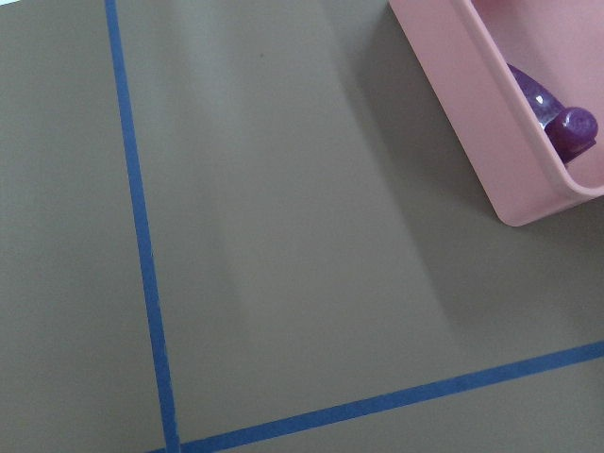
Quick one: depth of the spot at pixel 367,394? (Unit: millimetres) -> 296 mm from the camera.
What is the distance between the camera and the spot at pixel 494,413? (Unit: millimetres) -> Maybe 288 mm.
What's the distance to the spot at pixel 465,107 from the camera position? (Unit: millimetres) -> Roughly 304 mm.
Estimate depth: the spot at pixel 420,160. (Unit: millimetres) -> Close to 335 mm.
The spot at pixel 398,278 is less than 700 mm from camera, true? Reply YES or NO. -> YES
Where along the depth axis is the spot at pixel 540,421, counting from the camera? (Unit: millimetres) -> 286 mm.
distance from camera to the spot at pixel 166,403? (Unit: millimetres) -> It's roughly 301 mm from the lens.
